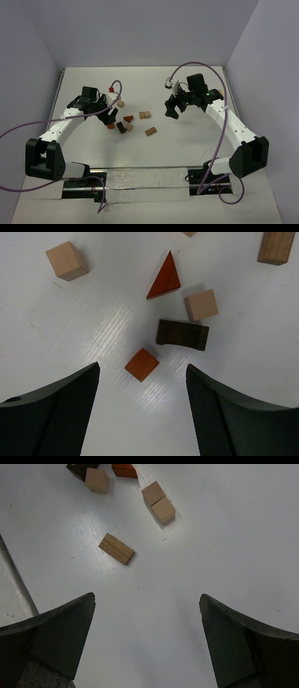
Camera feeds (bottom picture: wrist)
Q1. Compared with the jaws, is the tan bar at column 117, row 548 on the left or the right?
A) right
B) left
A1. B

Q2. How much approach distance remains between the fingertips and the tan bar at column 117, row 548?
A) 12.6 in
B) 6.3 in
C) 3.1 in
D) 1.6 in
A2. B

